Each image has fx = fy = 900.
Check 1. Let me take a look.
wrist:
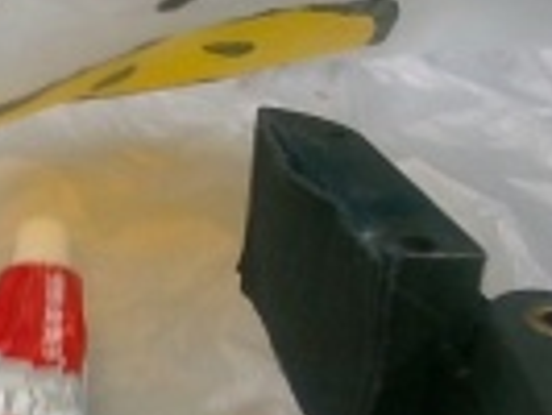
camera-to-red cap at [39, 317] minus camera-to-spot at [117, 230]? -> -1.7 inches
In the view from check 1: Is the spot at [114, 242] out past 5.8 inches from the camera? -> yep
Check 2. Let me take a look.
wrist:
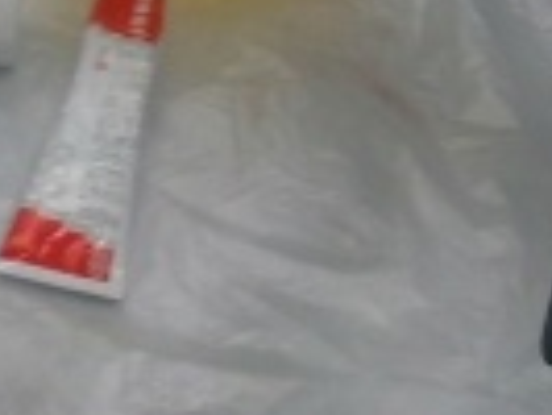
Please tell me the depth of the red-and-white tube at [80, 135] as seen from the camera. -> 9.9 inches
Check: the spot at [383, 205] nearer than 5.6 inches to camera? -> nope
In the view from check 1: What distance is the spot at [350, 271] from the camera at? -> 3.6 inches
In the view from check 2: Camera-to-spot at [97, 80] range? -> 10.4 inches
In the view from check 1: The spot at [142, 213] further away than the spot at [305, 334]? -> yep
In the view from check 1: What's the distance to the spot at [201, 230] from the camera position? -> 9.5 inches
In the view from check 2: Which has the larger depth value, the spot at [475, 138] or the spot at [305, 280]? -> the spot at [475, 138]
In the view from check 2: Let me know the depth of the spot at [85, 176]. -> 9.7 inches
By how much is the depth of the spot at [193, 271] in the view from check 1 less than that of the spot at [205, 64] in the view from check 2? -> 2.6 inches
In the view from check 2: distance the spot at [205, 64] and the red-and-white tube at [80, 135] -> 2.3 inches
